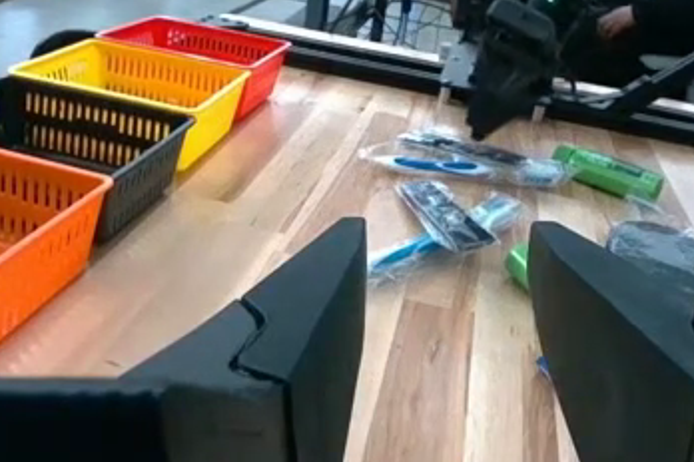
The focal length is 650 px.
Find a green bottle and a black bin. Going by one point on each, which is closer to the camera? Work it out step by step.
Green bottle: pixel (603, 172), depth ~ 56.9 cm
Black bin: pixel (102, 134), depth ~ 47.2 cm
Depths: 47.2 < 56.9
Closer: black bin
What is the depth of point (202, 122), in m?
0.484
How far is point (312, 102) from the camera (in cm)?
67.9
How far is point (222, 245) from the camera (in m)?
0.414
